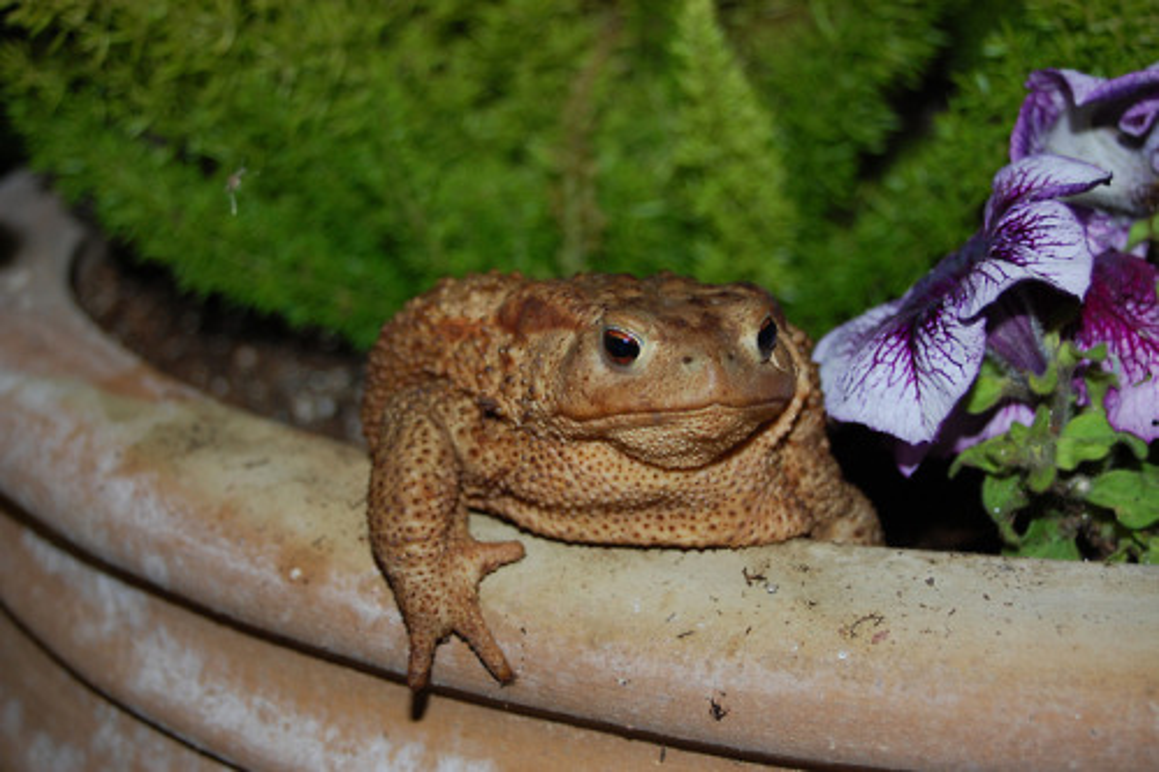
Q: How distant is the brown toad at [585, 432] from the purple flower at [953, 300]? [metres] Round it. Number only.
A: 0.07
Q: What's the depth of the surface at [842, 12] in this frame? [metres] Round it. Number only.
A: 0.36
Q: Could you estimate how far the purple flower at [953, 300] is from the camera? [metres] Round it. Number only.
A: 0.26
Q: How far is the surface at [73, 130] from where the picture was taken? [metres] Round it. Number only.
A: 0.36
Q: What depth does the camera see the brown toad at [585, 432] at? [metres] Round it. Number only.
A: 0.27
Q: What is the depth value of the surface at [202, 559]? [metres] Round it. Number only.
A: 0.28
Q: What distance separates the surface at [416, 323] from the camera? [metres] Round it. Number only.
A: 0.29
